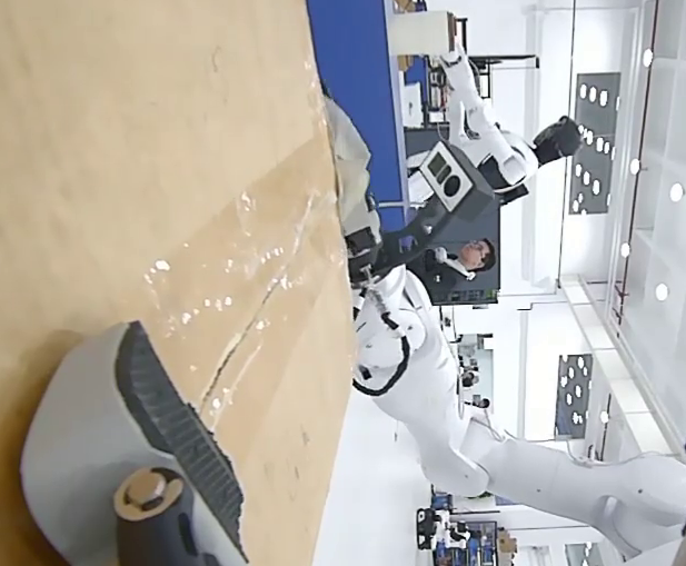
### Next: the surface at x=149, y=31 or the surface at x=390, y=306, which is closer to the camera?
surface at x=149, y=31

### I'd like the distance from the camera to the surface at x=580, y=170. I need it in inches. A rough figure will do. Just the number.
291

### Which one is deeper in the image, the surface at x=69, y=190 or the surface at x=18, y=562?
surface at x=69, y=190

